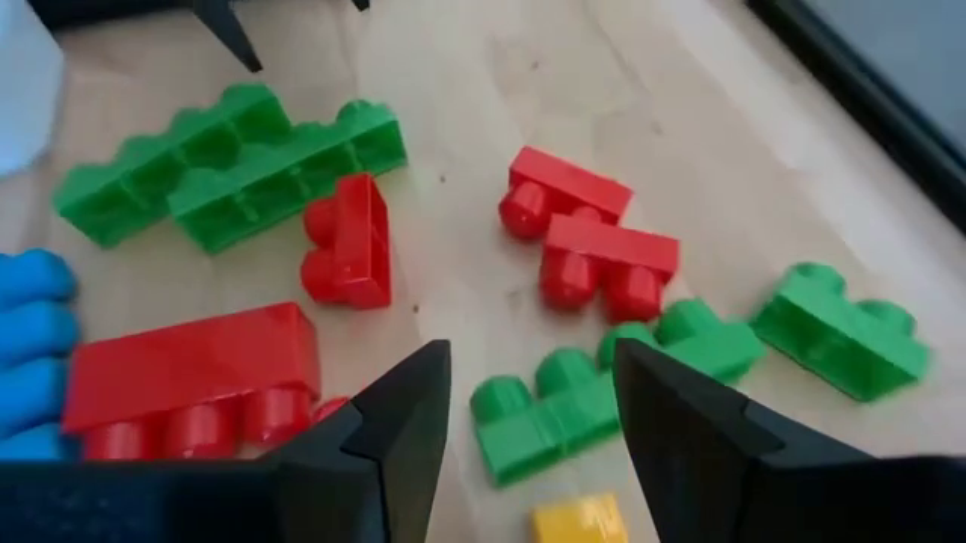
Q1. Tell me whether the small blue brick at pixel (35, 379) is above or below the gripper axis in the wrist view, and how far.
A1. 5.9 cm down.

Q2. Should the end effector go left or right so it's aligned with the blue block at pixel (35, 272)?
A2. Left.

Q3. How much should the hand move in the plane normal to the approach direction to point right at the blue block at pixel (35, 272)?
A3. 22.5 cm left, 2.5 cm down.

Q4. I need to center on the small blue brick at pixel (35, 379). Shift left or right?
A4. Left.

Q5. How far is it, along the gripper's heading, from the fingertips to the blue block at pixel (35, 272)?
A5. ~12.0 cm.

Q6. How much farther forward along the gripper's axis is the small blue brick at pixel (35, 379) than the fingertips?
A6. ~8.1 cm.

